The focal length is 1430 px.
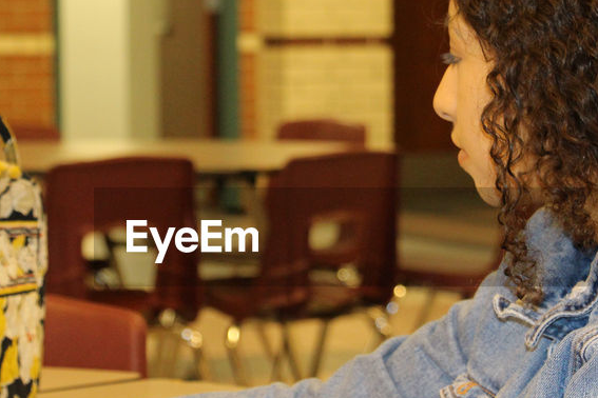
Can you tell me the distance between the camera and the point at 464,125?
1104mm

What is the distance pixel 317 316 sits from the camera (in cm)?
401

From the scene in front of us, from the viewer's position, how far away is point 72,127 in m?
8.91

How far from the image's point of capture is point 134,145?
17.0ft

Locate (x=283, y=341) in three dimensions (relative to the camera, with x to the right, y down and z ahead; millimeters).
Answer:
(-50, 448, 4482)

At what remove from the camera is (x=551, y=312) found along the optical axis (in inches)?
43.9

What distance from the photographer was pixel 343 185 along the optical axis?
3.66m

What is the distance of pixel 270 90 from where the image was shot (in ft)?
29.0

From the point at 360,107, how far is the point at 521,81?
783cm

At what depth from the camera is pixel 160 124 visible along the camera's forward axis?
9.15 metres

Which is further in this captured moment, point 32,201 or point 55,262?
point 55,262

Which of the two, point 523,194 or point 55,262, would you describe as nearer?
point 523,194

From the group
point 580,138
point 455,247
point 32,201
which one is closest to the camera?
point 580,138

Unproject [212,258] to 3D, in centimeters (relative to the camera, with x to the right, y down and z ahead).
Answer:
(-18, 12, 296)

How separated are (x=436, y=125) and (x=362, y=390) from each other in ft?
25.4

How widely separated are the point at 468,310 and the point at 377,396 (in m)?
0.12

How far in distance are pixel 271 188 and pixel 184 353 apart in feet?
5.22

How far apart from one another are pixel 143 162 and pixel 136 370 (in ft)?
5.14

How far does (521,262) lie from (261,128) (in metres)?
7.68

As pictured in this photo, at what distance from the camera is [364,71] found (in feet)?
28.9

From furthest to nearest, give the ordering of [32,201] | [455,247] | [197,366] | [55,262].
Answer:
[455,247] → [197,366] → [55,262] → [32,201]

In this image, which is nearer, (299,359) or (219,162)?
(219,162)

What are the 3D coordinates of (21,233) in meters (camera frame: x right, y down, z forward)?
(-0.31, 0.04, 1.60)
